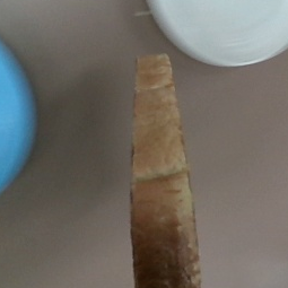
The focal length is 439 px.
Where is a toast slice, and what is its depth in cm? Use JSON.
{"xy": [164, 211], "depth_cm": 11.2}
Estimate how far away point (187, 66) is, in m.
0.469
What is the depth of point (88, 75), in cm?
43.0
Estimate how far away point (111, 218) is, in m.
0.503
